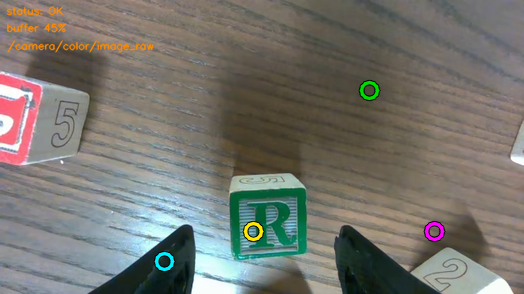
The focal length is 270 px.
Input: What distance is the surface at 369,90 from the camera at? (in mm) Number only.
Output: 133
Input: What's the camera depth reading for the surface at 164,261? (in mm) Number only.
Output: 71
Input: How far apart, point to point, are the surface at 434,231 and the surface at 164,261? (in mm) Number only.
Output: 140
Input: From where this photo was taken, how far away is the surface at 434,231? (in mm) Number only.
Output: 143
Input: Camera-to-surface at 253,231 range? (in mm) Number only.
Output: 101
